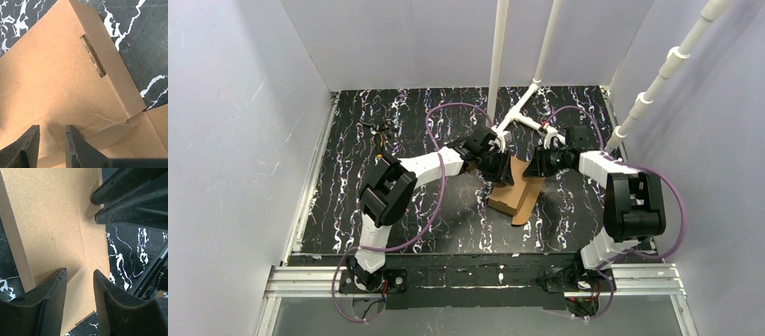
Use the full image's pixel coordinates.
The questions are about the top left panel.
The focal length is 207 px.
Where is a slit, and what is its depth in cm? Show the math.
Position in the image: (93, 55)
Endpoints: (83, 34), (104, 76)
Size in the image = √((104 − 83)² + (76 − 34)²) = 47 px
Real size ≈ 3.1 cm
Distance = focal length × real size / size in the image = 207 × 3.1 / 47 = 13.7 cm
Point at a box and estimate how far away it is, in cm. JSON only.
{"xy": [60, 84], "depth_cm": 14.8}
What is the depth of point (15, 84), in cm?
17.0
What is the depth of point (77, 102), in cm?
14.3
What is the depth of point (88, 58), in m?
0.14
